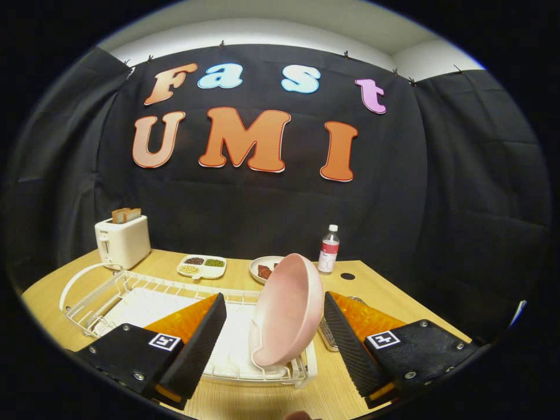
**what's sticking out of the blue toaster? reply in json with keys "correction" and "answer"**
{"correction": "the toaster is white, not blue", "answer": "bread"}

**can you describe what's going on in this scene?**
a gripper with two orange and black fingers is reaching over a wooden table, with a pink bowl tilted up between them above a white dish rack. further back there's a toaster, some plates with food and a bottle. a black curtain with colorful letters hangs behind it all.

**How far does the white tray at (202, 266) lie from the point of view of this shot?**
Approx. 55.2cm

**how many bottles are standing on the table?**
there's one bottle on the table.

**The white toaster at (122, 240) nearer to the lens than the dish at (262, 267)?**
Yep

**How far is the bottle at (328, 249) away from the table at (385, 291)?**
Approx. 24.9cm

